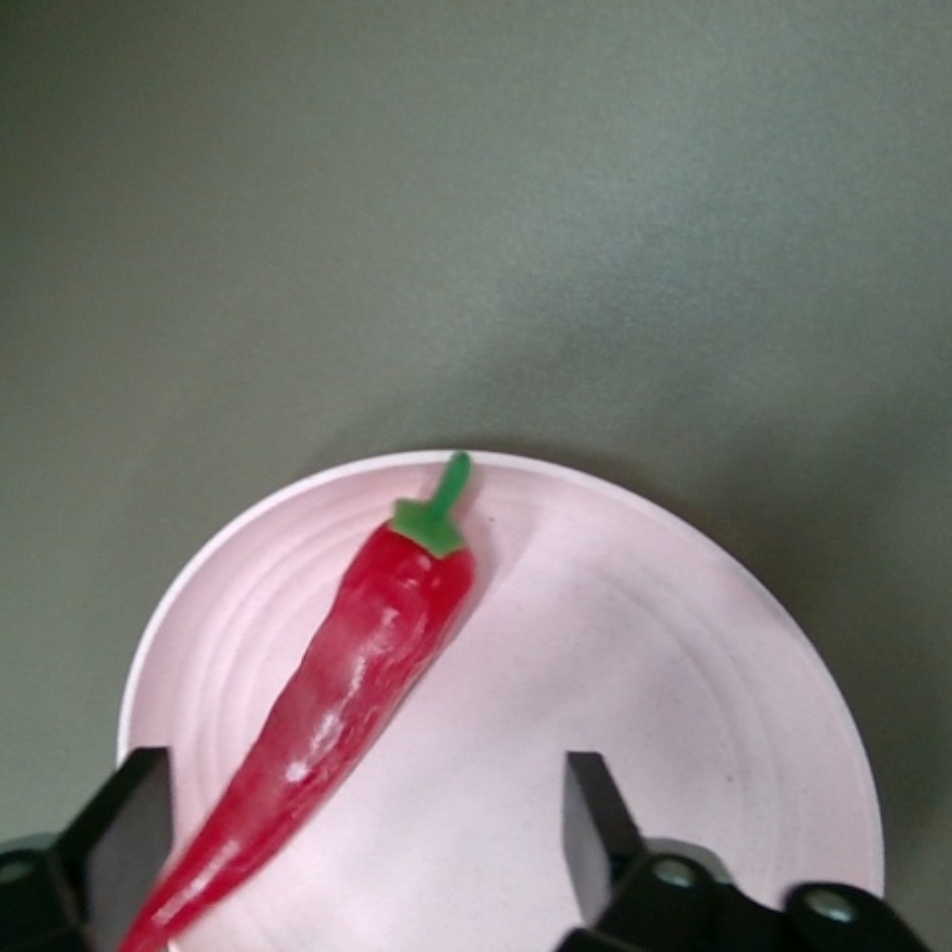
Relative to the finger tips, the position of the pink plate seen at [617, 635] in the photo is higher.
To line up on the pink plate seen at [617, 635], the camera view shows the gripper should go up.
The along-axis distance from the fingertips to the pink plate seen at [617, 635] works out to 1.5 inches.
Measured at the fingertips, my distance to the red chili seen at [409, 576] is 1.8 inches.
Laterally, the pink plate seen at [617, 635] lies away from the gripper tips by 2.5 inches right.
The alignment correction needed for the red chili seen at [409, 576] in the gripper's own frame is 0.3 inches right and 1.5 inches up.
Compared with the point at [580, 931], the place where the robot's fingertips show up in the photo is higher.
